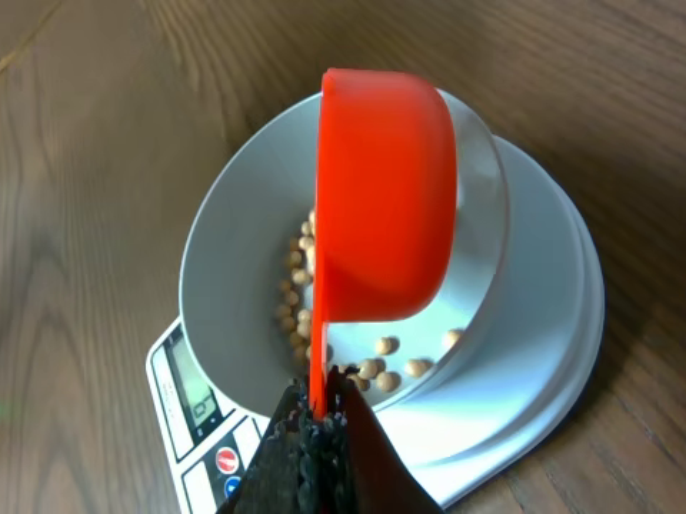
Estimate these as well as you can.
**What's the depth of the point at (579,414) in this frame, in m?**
0.171 meters

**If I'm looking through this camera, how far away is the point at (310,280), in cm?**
19.2 centimeters

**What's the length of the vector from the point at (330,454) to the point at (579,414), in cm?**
13.5 centimeters

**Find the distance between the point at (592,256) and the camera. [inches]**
6.7 inches

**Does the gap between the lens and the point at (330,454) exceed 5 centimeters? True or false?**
true

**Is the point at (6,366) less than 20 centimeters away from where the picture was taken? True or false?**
false

